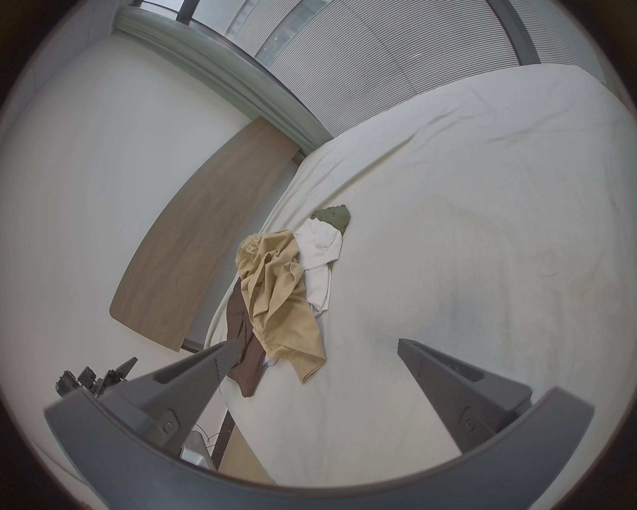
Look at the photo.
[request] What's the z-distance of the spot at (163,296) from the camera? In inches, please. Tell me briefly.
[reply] It's 24 inches away.
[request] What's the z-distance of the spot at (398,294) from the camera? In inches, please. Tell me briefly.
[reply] It's 10 inches away.
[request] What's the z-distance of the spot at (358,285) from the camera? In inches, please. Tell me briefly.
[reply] It's 12 inches away.
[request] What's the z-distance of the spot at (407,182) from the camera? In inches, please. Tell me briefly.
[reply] It's 13 inches away.
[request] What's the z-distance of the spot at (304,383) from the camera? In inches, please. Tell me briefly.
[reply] It's 10 inches away.
